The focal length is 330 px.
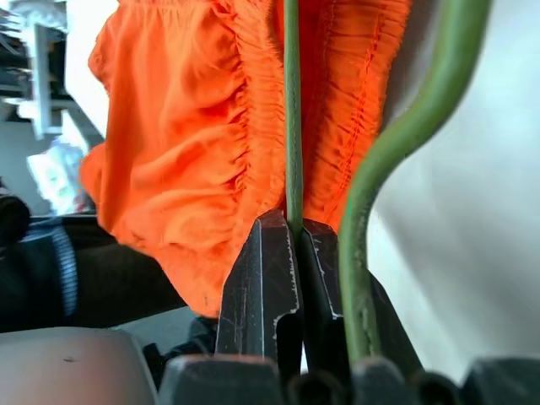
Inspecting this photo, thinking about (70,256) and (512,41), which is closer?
(512,41)

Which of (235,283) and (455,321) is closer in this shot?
(235,283)

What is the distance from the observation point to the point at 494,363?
4.9 cm

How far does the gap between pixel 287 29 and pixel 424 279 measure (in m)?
0.09

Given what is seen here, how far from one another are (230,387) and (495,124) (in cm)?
9.7

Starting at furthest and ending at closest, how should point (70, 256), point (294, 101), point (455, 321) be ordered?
point (70, 256) → point (455, 321) → point (294, 101)

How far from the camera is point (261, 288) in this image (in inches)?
2.39

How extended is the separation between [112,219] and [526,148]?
0.32 meters

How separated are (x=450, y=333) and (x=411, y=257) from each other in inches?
1.09

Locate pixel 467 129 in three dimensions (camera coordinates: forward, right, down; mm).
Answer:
(99, 60, -22)

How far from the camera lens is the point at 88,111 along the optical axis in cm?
49.6

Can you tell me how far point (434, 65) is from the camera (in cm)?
5.2

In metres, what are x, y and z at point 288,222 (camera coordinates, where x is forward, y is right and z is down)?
(0.083, 0.006, 0.005)

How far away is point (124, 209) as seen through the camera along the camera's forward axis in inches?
12.15

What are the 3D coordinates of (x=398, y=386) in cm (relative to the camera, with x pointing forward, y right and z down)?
(5.0, 2.0, 2.8)

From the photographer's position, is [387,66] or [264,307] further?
[387,66]

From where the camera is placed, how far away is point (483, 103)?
9.5 centimetres

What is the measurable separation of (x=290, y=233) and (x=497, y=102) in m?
0.07

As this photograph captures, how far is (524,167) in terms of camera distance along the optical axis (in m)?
0.09

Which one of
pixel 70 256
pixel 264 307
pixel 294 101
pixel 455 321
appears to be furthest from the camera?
pixel 70 256

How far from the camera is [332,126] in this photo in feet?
0.36

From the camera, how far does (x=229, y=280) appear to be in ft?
0.23
